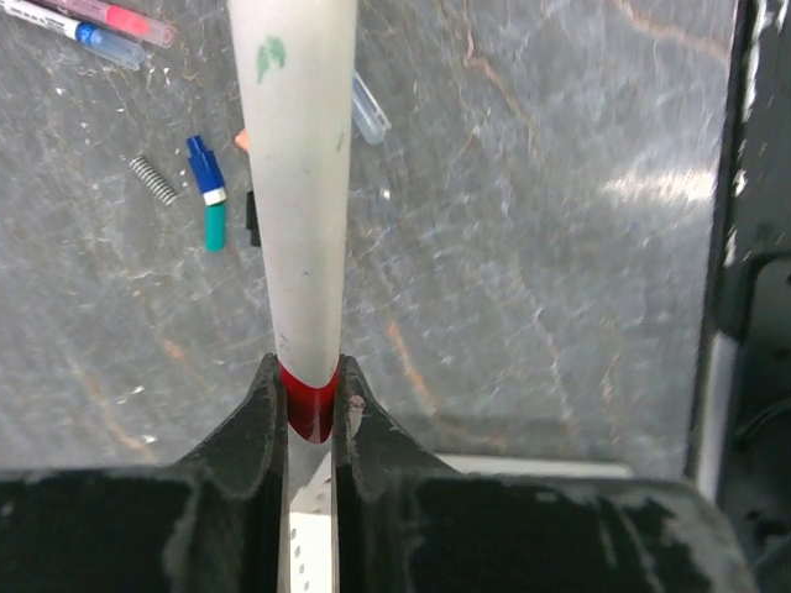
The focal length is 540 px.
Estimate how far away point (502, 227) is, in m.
0.291
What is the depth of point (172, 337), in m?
0.395
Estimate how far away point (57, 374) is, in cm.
45.3
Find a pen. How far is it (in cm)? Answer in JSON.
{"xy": [302, 185], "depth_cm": 7.3}
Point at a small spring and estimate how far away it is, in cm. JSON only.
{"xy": [151, 179], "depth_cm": 35.0}
